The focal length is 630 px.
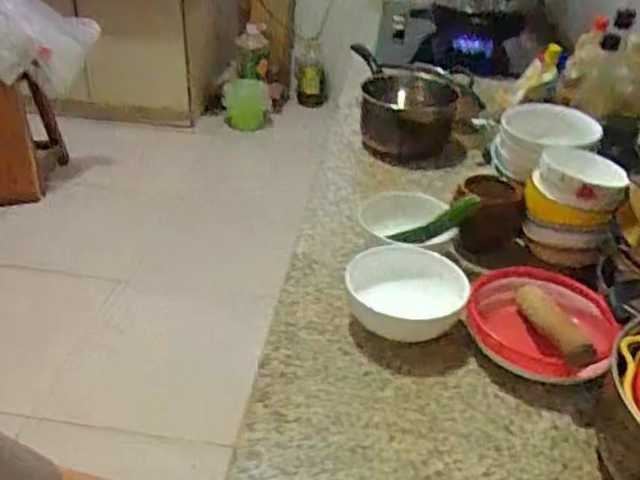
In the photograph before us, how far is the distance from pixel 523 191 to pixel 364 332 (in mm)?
333

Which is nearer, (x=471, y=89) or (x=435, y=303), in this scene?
(x=435, y=303)

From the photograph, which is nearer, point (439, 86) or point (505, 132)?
point (505, 132)

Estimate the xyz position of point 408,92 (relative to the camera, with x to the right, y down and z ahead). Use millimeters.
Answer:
(186, -309, 1336)

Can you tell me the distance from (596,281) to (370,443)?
396 mm

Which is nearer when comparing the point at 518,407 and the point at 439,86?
the point at 518,407

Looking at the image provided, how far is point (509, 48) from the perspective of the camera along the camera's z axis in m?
1.586

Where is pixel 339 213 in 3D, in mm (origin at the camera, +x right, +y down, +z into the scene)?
(33, -45, 1075)

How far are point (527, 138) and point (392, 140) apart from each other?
0.363 metres

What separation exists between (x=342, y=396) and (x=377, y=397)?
0.134 feet

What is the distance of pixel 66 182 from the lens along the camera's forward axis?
8.969ft

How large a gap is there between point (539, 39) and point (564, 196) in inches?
32.43

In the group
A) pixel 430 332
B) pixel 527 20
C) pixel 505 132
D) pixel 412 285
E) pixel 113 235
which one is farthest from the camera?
pixel 113 235

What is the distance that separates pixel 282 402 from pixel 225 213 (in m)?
1.872

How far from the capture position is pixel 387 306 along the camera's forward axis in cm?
86.0

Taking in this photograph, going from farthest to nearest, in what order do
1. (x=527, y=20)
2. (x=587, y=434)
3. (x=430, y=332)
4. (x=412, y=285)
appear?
(x=527, y=20)
(x=412, y=285)
(x=430, y=332)
(x=587, y=434)

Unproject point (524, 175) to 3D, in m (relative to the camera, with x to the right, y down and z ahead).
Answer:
(0.310, -0.098, 0.974)

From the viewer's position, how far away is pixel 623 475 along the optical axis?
62.1 centimetres

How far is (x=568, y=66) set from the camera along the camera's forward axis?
1247 mm

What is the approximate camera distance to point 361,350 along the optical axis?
0.805 metres

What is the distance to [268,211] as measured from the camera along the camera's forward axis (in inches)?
87.15

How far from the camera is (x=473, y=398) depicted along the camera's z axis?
0.736 metres

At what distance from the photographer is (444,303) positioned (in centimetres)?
84.9
